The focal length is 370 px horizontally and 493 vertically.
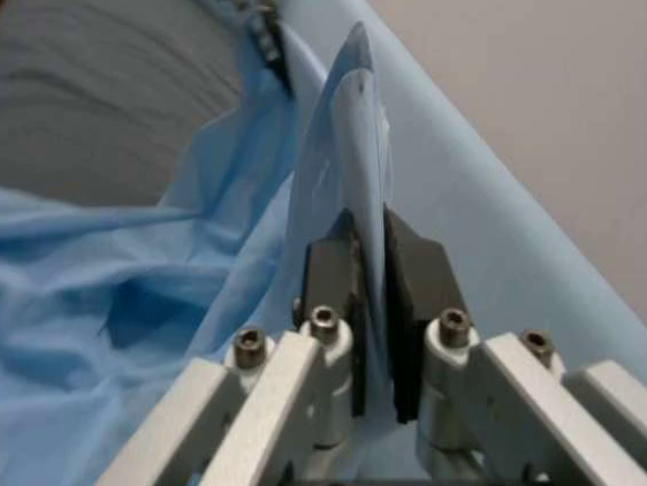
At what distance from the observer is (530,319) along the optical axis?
0.471 meters

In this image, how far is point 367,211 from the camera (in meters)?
0.121

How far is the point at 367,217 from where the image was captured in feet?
0.394

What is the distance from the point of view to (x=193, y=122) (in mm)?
735
